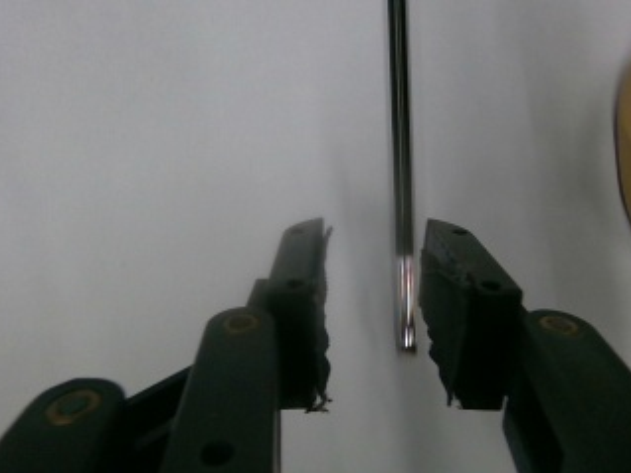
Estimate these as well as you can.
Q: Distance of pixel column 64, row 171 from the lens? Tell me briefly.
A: About 14.7 cm.
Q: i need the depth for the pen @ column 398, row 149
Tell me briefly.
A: 14.4 cm or so.
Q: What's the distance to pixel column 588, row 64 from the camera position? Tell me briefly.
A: Pixel column 588, row 64 sits about 14.0 cm away.
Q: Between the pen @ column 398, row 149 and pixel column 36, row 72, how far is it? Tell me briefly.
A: Around 12.3 cm.
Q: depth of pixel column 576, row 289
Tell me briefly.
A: Pixel column 576, row 289 sits about 14.7 cm away.
